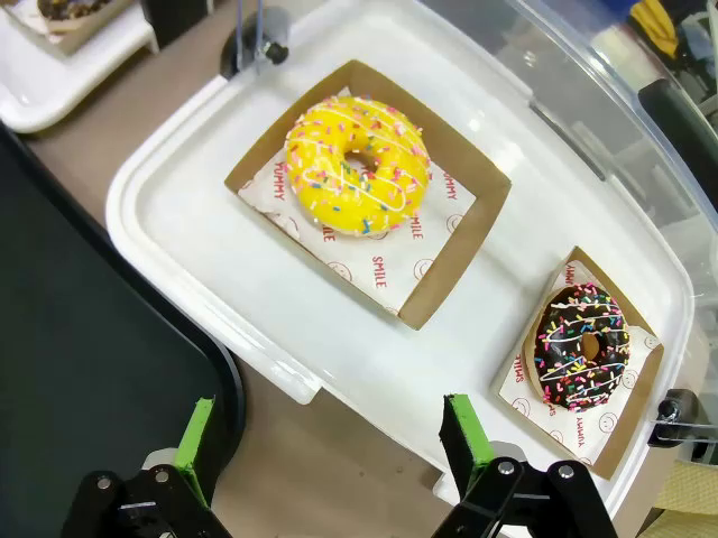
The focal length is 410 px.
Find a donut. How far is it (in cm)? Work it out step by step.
Pixel: (367, 202)
Edges: (287, 160), (428, 172)
Apparent size = sqrt((428 - 287)^2 + (172 - 160)^2) = 142 px
Actual size ≈ 8.8 cm
Depth = focal length * actual size / apparent size = 410 * 8.8 / 142 = 25.4 cm
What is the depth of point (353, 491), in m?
0.240
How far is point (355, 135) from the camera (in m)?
0.239
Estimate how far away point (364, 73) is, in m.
0.255
